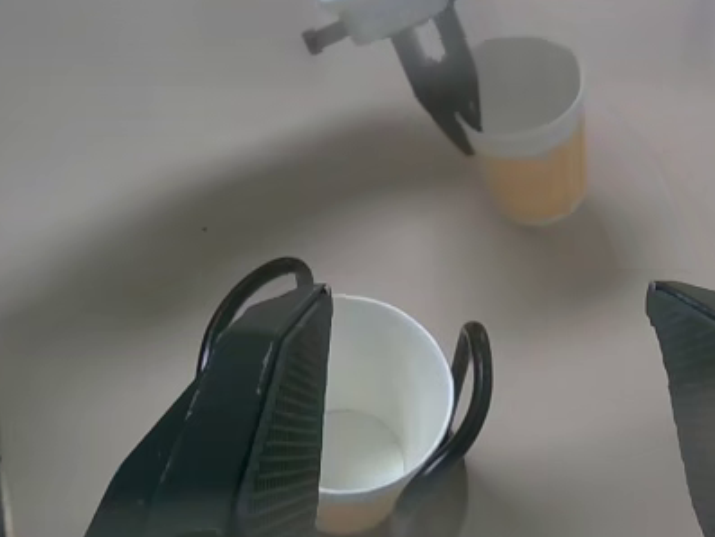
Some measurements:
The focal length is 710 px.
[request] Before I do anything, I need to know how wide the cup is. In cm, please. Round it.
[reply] about 6 centimetres
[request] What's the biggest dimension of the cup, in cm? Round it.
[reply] about 10 centimetres
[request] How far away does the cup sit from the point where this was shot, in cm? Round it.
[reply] about 34 centimetres
